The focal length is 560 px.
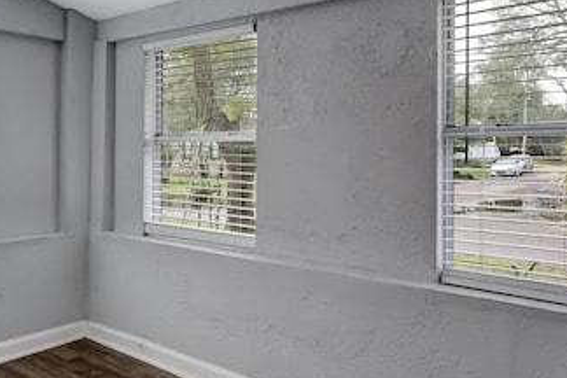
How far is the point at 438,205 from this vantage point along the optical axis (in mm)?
2489

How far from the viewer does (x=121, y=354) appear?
3.62 meters

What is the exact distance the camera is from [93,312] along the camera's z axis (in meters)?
3.90

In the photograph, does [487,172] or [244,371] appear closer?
[487,172]

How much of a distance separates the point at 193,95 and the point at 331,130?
1.09 meters

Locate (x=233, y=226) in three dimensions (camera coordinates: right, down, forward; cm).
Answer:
(-30, 22, 331)

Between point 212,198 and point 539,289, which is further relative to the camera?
point 212,198

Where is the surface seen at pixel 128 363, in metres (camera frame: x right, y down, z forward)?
(-0.97, 1.07, 3.49)

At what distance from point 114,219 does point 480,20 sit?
8.80 feet

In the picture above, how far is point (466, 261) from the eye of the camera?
2.50 meters

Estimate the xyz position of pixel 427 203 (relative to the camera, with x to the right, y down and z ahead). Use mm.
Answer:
(615, 57, 2508)

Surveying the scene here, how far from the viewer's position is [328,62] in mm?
2748

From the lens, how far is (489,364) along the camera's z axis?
2.35 m

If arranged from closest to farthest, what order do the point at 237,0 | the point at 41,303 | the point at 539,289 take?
1. the point at 539,289
2. the point at 237,0
3. the point at 41,303

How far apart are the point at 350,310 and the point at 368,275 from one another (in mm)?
184

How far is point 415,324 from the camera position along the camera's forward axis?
252 centimetres

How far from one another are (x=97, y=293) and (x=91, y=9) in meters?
1.96

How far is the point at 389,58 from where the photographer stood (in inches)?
100

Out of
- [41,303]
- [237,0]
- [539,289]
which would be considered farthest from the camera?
[41,303]

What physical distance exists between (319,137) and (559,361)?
1.34 meters

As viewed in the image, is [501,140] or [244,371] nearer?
[501,140]

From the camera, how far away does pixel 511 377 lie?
7.57 feet

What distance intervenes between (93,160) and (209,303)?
1.40 meters
